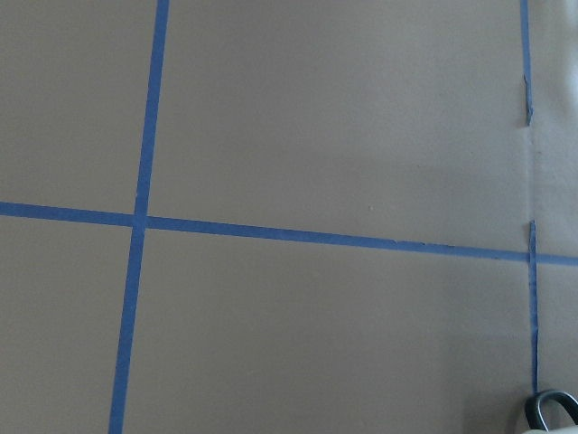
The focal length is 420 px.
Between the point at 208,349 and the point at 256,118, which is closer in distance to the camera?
the point at 208,349

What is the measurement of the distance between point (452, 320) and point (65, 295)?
1.147 ft

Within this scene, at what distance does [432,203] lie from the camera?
426mm

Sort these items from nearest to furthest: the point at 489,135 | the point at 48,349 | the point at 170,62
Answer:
the point at 48,349 → the point at 170,62 → the point at 489,135

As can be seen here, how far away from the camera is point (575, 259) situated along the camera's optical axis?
0.471m

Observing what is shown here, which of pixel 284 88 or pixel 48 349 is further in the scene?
pixel 284 88

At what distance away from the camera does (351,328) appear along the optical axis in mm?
386

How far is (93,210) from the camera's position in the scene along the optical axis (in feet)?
1.102

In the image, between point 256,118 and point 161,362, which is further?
point 256,118

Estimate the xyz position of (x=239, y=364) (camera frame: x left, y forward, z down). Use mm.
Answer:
(42, 354, 123)

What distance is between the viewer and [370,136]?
41.5 cm

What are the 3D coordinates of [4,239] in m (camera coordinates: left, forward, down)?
(0.216, 0.316, 0.015)

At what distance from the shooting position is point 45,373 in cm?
31.3

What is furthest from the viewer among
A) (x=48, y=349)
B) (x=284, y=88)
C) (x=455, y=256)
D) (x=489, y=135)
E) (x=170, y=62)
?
(x=489, y=135)

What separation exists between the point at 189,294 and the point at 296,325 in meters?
0.098

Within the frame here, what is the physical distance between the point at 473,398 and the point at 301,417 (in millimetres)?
179

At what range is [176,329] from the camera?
0.343 meters

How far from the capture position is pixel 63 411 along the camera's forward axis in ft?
1.029

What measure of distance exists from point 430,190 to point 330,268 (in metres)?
0.136

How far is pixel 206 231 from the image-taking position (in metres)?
0.359

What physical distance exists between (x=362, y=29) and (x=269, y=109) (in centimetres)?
13.6

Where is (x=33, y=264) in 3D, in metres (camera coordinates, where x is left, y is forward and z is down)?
(0.195, 0.320, 0.035)

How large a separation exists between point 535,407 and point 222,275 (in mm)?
331
